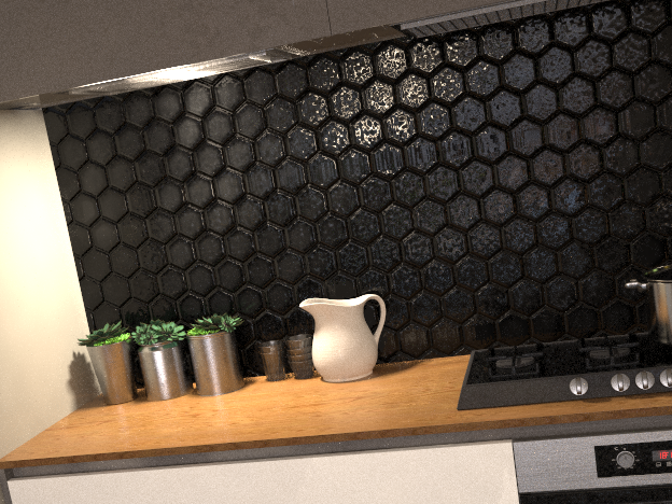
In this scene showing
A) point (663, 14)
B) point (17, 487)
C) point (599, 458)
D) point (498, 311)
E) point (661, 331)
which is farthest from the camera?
point (498, 311)

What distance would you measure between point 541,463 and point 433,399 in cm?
32

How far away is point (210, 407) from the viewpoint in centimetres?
239

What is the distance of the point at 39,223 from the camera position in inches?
101

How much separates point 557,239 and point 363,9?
30.2 inches

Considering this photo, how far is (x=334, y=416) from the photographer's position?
214cm

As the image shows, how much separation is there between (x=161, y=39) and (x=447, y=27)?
667 millimetres

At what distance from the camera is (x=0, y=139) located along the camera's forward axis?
8.01 ft

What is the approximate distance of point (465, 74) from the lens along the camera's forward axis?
244 centimetres

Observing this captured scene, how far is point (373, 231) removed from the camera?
254 cm

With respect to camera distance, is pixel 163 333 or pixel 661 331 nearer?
pixel 661 331

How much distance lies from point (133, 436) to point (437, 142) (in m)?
1.06

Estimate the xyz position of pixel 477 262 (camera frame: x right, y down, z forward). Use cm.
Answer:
(36, 3, 249)

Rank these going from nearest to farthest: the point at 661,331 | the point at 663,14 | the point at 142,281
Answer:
the point at 661,331, the point at 663,14, the point at 142,281

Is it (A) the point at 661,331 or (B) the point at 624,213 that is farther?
(B) the point at 624,213

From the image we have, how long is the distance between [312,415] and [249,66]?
900 mm

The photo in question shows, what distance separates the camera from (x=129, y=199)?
8.73ft

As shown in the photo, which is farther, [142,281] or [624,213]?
[142,281]

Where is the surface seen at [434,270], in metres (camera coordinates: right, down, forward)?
(0.26, 0.05, 2.52)

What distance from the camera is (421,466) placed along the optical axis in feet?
6.49

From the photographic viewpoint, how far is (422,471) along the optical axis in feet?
6.49

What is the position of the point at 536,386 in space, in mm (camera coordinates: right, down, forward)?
(422, 282, 2009)

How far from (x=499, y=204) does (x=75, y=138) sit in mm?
1169
